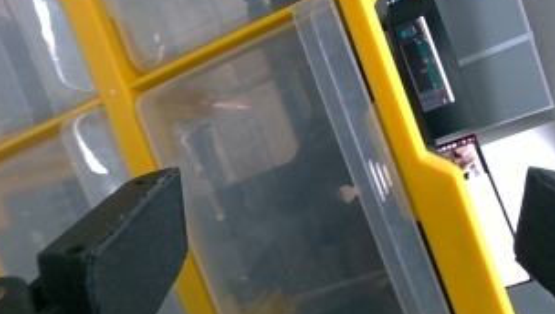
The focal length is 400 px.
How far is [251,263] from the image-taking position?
0.148 metres

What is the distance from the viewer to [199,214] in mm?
152

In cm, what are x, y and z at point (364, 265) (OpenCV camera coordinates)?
(3.0, 3.8, 13.5)

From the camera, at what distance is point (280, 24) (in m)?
0.136

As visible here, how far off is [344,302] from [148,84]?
10.8 cm

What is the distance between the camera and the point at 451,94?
1.517 metres

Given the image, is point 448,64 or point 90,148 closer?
point 90,148

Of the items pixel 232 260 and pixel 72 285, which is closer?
pixel 72 285

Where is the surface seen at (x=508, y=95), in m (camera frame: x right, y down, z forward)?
(1.098, -0.292, 1.787)

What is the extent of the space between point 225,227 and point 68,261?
0.087 metres

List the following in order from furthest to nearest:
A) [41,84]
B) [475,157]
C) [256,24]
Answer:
[475,157], [41,84], [256,24]

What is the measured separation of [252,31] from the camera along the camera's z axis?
0.139 metres

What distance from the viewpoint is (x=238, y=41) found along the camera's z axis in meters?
0.141

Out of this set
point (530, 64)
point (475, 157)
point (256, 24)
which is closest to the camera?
point (256, 24)

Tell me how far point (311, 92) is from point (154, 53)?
6.3cm

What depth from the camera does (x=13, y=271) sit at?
184 millimetres

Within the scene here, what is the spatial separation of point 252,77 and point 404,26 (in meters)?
1.574

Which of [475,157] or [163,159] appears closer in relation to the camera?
[163,159]

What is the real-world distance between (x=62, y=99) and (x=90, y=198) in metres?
0.041

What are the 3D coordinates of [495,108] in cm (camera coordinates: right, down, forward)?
(104.0, -23.2, 179.9)

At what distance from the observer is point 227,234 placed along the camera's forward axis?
0.150 metres

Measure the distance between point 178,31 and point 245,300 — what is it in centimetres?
10.3

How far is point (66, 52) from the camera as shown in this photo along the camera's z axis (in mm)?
156
